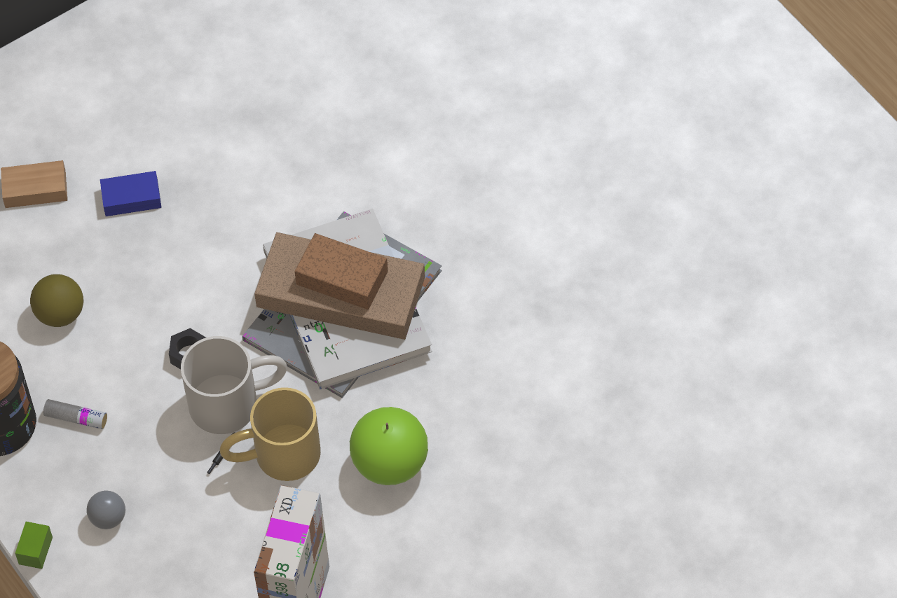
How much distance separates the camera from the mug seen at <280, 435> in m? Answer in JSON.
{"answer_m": 2.9}
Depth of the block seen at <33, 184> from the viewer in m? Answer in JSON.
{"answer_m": 3.1}
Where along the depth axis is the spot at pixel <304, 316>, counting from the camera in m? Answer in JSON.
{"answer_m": 3.0}
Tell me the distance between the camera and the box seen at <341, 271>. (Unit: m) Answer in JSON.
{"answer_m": 2.9}
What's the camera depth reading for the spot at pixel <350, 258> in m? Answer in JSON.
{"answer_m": 2.9}
